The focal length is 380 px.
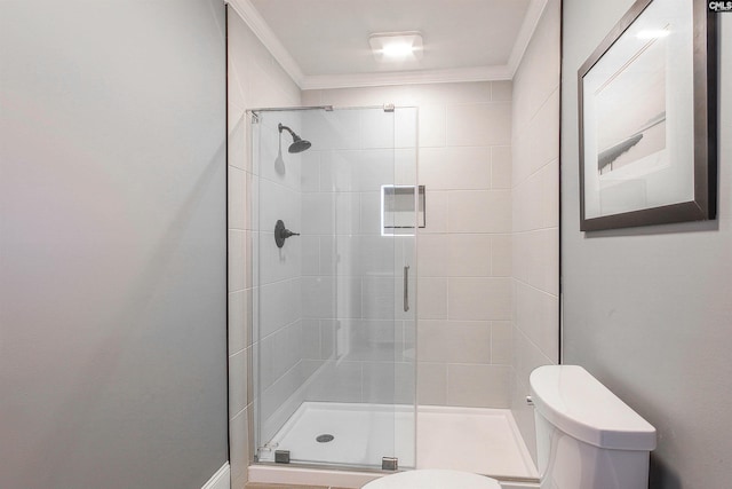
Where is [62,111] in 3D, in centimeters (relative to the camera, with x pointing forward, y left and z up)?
(96, 77, 34)

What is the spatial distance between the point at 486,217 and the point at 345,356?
1.38 meters

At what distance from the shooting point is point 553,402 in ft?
3.38

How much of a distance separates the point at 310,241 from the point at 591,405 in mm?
1481

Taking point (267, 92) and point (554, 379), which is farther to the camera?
point (267, 92)

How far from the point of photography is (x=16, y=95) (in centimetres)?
85

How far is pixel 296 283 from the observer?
2.10 metres

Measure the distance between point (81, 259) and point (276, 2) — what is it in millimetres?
1564

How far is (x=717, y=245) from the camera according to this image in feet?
2.43

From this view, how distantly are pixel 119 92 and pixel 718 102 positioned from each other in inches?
59.2

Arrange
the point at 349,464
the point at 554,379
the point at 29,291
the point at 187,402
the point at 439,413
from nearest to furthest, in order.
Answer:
the point at 29,291, the point at 554,379, the point at 187,402, the point at 349,464, the point at 439,413

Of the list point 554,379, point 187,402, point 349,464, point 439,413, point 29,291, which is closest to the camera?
point 29,291

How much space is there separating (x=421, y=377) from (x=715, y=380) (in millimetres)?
2114

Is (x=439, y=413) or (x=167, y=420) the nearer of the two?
(x=167, y=420)

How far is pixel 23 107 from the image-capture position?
87 cm

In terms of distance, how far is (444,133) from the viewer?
2703mm

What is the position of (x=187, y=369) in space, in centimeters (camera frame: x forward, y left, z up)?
(149, 71, -49)

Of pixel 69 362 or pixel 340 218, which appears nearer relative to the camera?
pixel 69 362

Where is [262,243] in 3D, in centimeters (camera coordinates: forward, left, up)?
(205, 56, 1)

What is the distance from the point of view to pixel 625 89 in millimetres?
1082

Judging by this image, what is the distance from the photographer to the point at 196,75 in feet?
5.11

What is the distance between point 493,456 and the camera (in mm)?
2160

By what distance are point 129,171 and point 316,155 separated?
1020 mm
